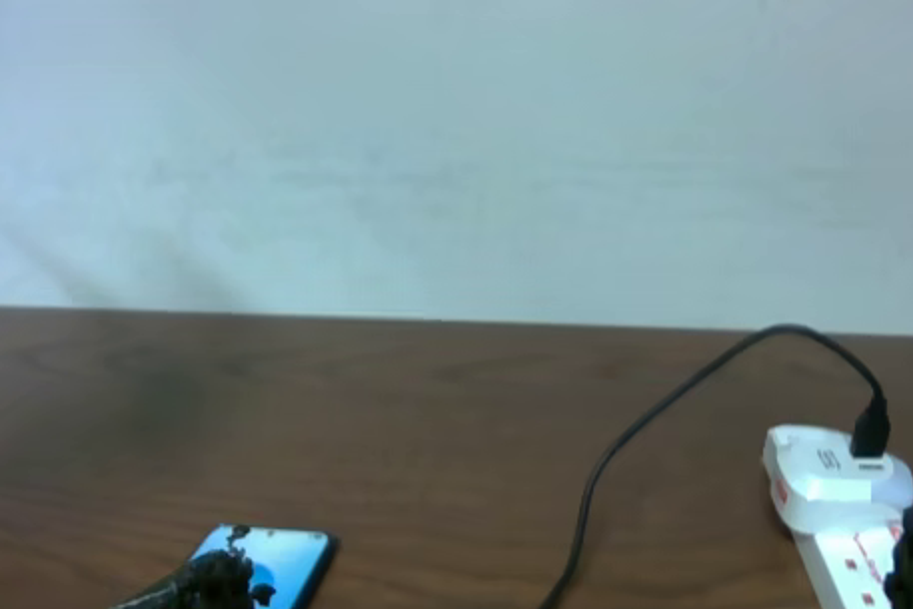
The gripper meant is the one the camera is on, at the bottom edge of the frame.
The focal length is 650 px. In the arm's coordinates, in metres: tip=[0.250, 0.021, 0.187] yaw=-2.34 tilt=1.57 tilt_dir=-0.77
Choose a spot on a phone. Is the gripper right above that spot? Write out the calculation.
Phone: at (292, 552)
Where the gripper would land: below the image
Error right in the image ~ -0.134 m
Error up in the image ~ 0.202 m
Image right, in the arm's axes = (cos(yaw), sin(yaw)) = (cos(-2.34), sin(-2.34)) = (-0.696, -0.718)
Image up, in the arm's axes = (-sin(yaw), cos(yaw)) = (0.718, -0.696)
Move = error right * image right + error up * image up = -0.134 * (-0.696, -0.718) + 0.202 * (0.718, -0.696) = (0.238, -0.044) m
Target = tip + move = (0.250, 0.021) + (0.238, -0.044) = (0.488, -0.023) m
Distance to move = sqrt(0.238**2 + (-0.044)**2) = 0.242 m
Lined up (within 0.02 m)? 0.242 >= 0.02, so no
